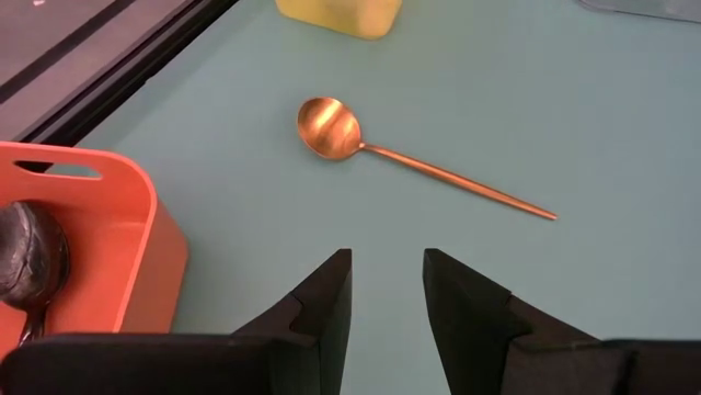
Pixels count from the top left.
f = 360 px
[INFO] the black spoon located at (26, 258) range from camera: 0.206 m
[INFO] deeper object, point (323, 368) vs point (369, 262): point (369, 262)
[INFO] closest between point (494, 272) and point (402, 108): point (494, 272)
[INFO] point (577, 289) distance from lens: 0.246 m
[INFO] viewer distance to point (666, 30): 0.350 m
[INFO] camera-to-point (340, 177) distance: 0.273 m
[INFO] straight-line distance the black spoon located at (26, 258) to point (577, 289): 0.352 m
